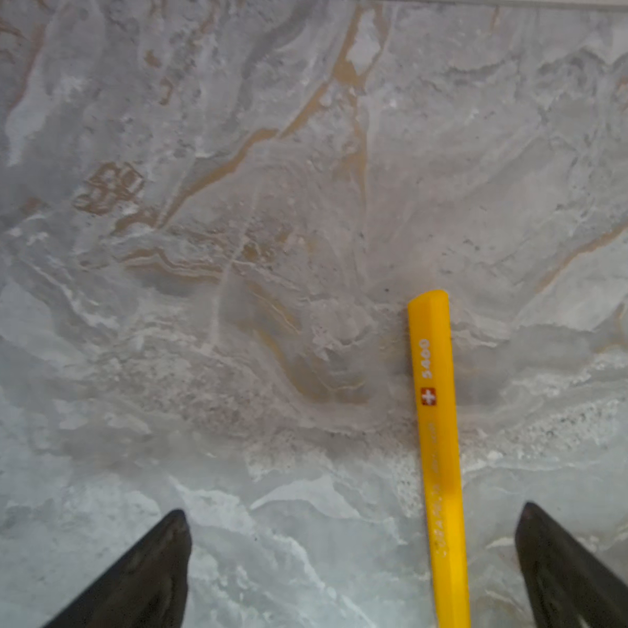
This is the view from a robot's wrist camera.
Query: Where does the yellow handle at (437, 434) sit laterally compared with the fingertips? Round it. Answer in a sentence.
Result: The lateral shift required before the jaws line up with the yellow handle at (437, 434) is 3 cm to the right.
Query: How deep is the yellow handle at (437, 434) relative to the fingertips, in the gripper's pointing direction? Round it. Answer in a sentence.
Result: The yellow handle at (437, 434) lies ahead of the gripper tips, along the gripper axis, by 3 cm.
